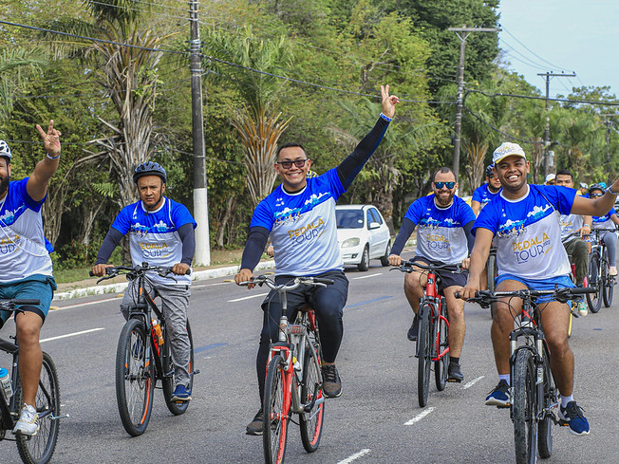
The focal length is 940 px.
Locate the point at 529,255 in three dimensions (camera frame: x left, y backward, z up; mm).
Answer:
(-1401, -6043, -152)

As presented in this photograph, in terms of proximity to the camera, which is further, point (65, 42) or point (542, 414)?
point (65, 42)

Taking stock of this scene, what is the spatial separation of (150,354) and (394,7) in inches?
1975

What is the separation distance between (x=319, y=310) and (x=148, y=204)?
1.94m

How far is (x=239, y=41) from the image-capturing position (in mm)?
27880

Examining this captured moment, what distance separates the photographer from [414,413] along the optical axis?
24.3 ft

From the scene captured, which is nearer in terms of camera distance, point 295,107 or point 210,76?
point 210,76

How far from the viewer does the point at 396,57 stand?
4722 centimetres

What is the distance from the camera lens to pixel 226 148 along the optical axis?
109 ft

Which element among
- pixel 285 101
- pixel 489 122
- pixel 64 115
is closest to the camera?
pixel 64 115

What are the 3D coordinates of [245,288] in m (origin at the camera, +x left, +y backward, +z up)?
(1.25, -18.39, -1.12)

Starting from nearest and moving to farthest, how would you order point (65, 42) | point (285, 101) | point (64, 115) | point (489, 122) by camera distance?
point (65, 42) < point (64, 115) < point (285, 101) < point (489, 122)

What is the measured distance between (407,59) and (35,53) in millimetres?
30214

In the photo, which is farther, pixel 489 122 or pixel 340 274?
pixel 489 122

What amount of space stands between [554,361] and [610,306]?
932 cm

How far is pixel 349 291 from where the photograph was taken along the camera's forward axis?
1765 cm

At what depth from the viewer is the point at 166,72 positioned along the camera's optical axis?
30497 mm

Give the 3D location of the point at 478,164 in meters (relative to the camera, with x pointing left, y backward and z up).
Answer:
(-9.08, -50.75, 3.61)

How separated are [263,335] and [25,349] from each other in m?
1.45

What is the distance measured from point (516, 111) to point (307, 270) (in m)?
59.7

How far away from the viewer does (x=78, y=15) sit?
1152 inches

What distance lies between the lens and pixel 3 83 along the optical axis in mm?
18906

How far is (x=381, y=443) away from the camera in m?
6.42
